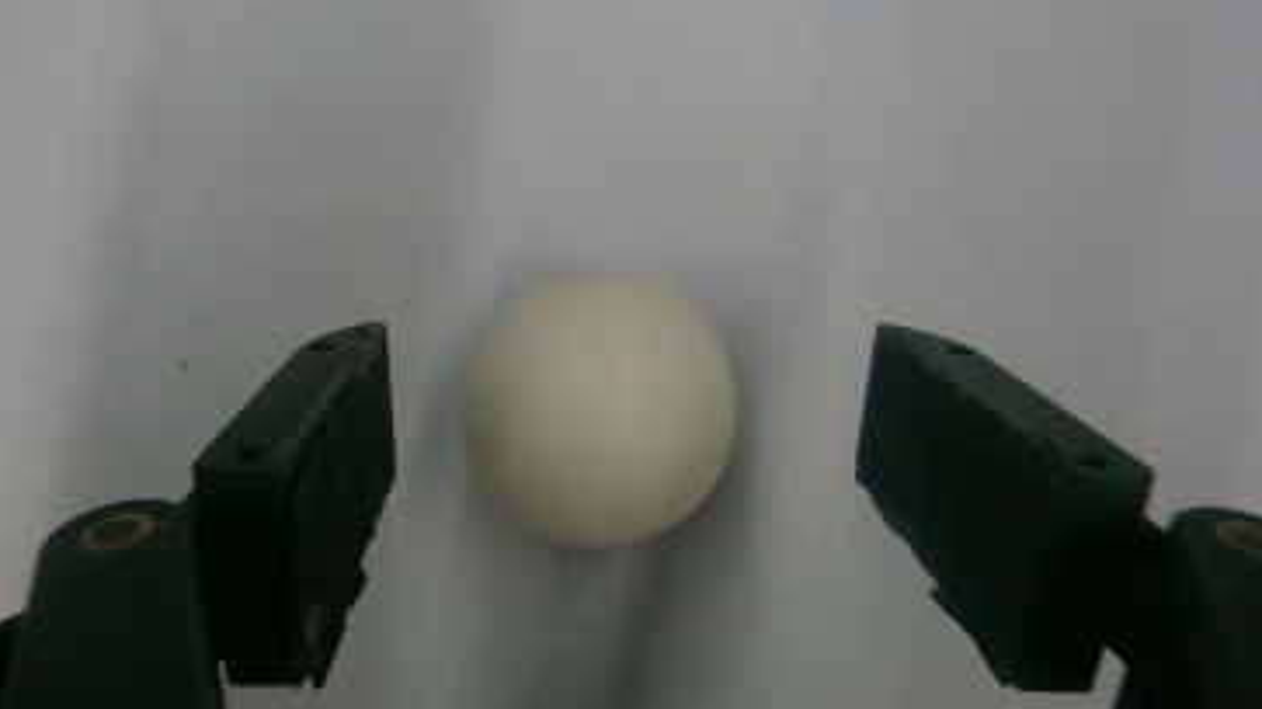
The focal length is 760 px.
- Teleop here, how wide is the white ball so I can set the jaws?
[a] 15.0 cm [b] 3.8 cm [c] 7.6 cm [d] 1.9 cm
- b
